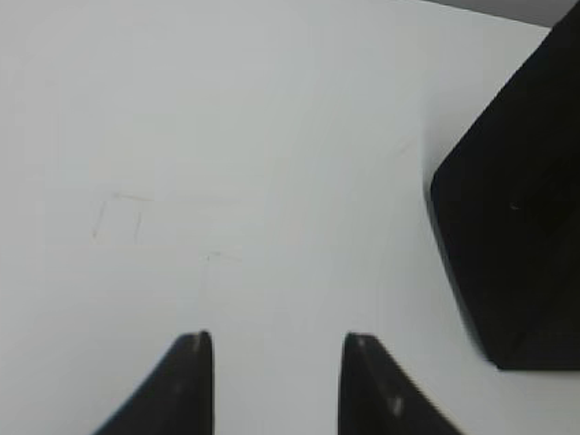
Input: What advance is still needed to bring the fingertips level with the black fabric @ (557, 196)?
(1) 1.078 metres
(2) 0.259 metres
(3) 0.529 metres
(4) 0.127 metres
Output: 2
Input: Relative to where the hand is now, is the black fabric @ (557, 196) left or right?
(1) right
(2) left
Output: 1
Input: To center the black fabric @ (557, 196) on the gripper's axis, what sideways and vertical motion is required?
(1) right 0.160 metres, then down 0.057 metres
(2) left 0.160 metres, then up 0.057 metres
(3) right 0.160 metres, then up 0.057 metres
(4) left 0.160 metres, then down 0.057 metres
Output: 1
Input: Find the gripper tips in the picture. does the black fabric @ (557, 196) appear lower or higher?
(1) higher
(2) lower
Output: 1
